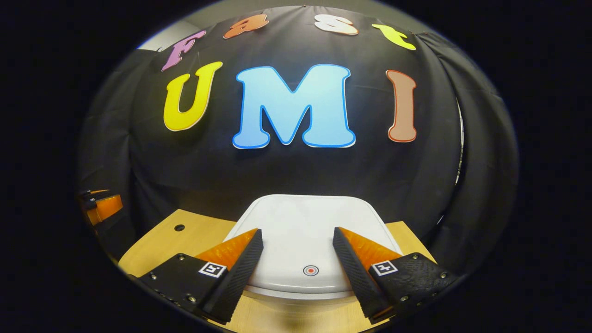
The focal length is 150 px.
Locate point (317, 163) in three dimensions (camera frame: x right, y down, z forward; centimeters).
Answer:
(5.8, -2.5, 41.7)

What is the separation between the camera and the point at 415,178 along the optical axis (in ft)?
1.473

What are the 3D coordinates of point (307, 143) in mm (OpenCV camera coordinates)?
(28, -84, 389)

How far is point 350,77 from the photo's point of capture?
34.0cm

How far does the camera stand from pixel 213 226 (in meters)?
0.496

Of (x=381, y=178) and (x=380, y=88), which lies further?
(x=381, y=178)

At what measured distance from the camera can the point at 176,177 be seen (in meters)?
0.471

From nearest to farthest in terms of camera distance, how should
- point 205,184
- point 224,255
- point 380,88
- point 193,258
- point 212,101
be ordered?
point 193,258 → point 224,255 → point 380,88 → point 212,101 → point 205,184

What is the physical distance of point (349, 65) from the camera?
1.081ft

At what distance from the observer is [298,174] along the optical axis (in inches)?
17.02

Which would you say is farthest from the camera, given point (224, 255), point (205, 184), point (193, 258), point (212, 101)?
point (205, 184)

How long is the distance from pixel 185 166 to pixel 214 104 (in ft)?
0.947

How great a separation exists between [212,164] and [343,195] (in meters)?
0.450

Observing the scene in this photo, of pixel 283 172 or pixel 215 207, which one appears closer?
pixel 283 172

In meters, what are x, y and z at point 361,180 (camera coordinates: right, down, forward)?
(0.207, 0.035, 0.445)

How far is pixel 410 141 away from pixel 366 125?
194mm

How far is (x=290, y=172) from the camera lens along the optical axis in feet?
1.415

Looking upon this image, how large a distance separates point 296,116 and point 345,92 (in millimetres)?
168

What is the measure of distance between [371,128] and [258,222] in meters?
0.404

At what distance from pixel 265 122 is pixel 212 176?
0.283 metres

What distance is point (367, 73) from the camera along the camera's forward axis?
0.331 m

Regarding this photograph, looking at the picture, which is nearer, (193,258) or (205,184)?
(193,258)

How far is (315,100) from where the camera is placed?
35.9cm
